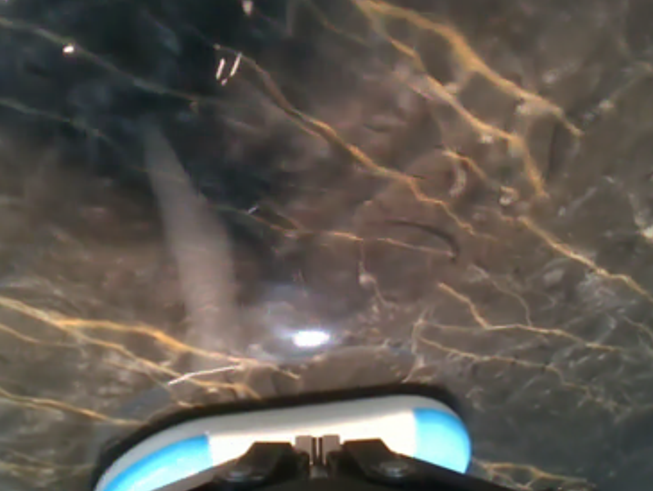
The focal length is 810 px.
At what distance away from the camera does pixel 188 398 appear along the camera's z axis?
32.0cm

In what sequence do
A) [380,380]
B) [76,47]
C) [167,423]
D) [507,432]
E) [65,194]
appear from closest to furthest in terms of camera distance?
[76,47] → [65,194] → [167,423] → [380,380] → [507,432]

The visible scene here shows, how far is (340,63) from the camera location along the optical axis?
0.232 metres

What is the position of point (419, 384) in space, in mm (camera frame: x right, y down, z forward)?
(42, 62, 362)

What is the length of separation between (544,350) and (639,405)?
4.08 inches

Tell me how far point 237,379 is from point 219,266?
0.210ft

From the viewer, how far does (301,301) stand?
0.300 metres

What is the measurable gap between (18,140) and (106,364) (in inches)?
4.01

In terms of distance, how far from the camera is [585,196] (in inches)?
11.98

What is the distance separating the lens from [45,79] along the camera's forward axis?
0.210 metres

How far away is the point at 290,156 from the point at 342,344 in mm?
102

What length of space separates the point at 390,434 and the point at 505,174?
0.415 ft

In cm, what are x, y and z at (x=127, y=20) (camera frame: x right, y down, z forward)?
(-5.0, -5.7, 20.5)

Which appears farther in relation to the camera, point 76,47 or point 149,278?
point 149,278

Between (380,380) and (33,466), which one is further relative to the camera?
(380,380)

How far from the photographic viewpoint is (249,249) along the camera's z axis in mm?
274

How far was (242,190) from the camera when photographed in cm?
25.5

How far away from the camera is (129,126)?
22.7 centimetres

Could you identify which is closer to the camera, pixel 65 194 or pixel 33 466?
pixel 65 194

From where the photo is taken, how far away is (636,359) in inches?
15.82

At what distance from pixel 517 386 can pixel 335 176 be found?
177 mm

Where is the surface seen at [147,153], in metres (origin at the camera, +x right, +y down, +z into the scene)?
(-0.052, -0.027, 0.235)

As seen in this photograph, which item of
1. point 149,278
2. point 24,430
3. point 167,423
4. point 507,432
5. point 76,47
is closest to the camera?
point 76,47
